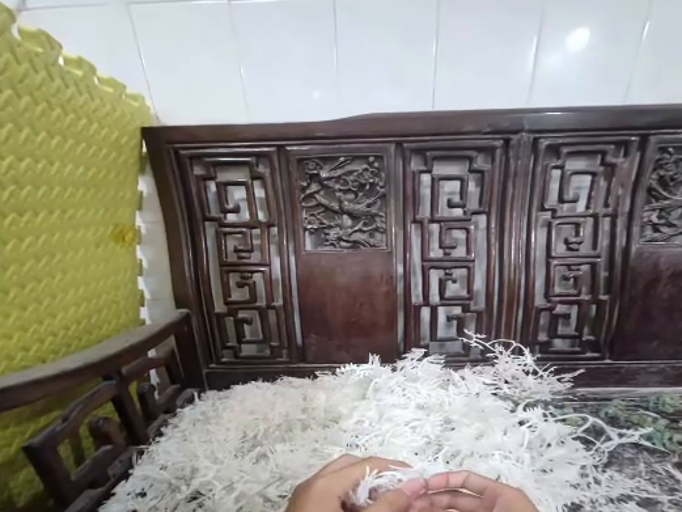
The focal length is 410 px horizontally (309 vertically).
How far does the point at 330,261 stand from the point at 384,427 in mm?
386

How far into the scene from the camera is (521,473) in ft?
1.357

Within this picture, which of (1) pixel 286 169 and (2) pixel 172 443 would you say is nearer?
(2) pixel 172 443

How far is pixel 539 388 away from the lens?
0.633 m

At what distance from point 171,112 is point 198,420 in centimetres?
67.5

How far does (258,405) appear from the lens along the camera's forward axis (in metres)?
0.650

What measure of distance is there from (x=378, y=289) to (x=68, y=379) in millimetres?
488

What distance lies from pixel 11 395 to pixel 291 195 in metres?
0.541

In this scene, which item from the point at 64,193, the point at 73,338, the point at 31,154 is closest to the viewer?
the point at 31,154

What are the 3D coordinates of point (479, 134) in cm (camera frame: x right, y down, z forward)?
(22.3, -24.7, 72.3)

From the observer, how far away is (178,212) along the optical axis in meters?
0.784

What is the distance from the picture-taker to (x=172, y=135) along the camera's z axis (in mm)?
761

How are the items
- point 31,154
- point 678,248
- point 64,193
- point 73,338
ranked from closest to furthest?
point 31,154 → point 64,193 → point 73,338 → point 678,248

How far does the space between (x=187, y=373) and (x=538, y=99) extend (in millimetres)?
2153

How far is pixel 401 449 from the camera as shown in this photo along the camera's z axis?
47.5 cm

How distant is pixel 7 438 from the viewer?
1.572 feet

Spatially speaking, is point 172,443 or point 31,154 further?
point 172,443

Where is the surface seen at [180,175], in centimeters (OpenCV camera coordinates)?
(-26.9, -16.9, 77.6)

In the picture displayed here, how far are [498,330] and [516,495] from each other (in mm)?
524

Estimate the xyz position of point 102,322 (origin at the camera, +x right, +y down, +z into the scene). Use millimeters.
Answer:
(-410, 154, 714)

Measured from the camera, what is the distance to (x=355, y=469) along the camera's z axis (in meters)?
0.251

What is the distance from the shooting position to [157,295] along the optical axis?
89.9cm
